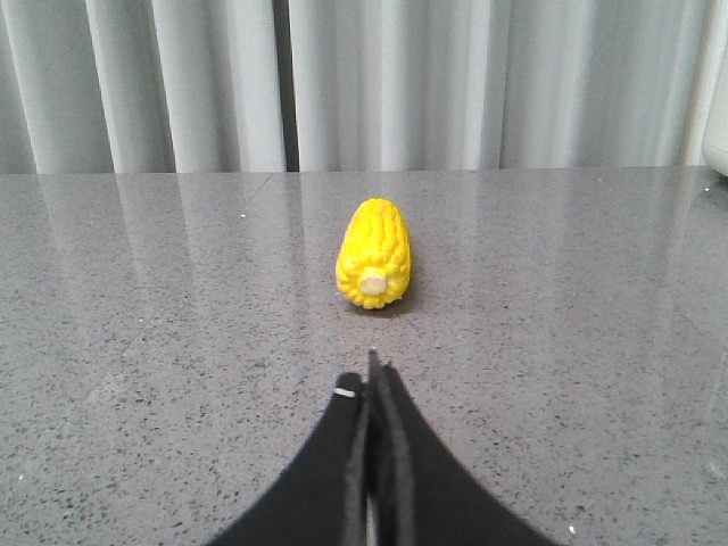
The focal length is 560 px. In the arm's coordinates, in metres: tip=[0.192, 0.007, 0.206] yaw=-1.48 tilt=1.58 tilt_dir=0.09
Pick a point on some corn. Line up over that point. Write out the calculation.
Corn: at (374, 254)
Going straight down, the gripper lands: below the image
Gap right in the image ≈ 0.000 m
Gap up in the image ≈ 0.239 m
Image right, in the arm's axes = (cos(yaw), sin(yaw)) = (cos(-1.48), sin(-1.48)) = (0.091, -0.996)
Image up, in the arm's axes = (-sin(yaw), cos(yaw)) = (0.996, 0.091)
Move = gap right × image right + gap up × image up = 0.000 × (0.091, -0.996) + 0.239 × (0.996, 0.091) = (0.238, 0.022) m
Target = tip + move = (0.192, 0.007) + (0.238, 0.022) = (0.430, 0.029) m
Length of the move = √(0.238² + 0.022²) = 0.239 m
Lined up to begin with (within 0.02 m)? 0.239 ≥ 0.02, so no
